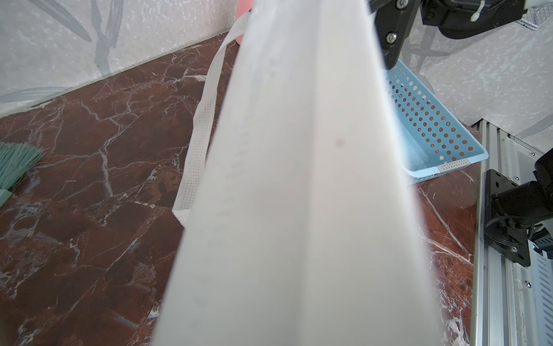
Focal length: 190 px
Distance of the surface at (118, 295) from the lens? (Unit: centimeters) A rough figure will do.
21 centimeters

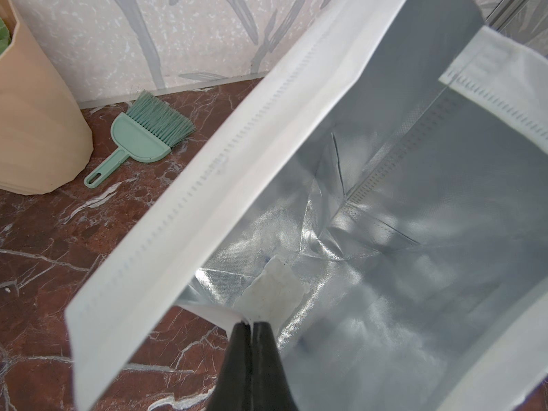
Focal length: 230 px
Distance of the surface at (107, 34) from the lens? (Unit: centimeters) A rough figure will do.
36 centimeters

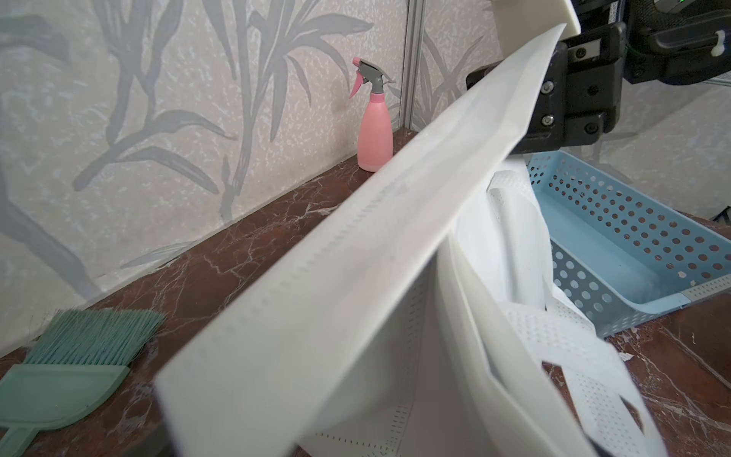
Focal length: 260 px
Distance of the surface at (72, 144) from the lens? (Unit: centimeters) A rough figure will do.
30 centimeters

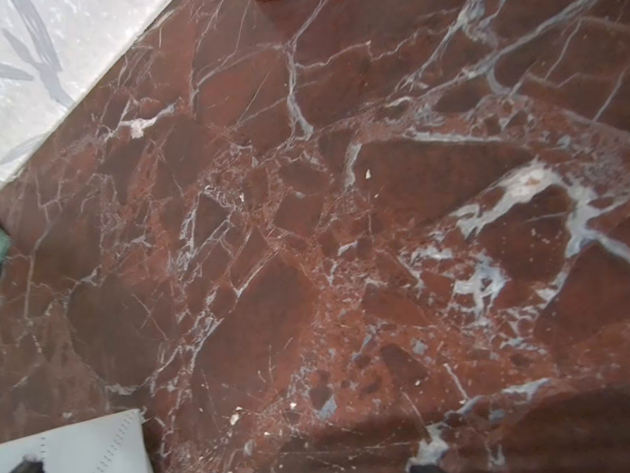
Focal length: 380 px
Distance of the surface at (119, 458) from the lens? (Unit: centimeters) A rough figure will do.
27 centimeters

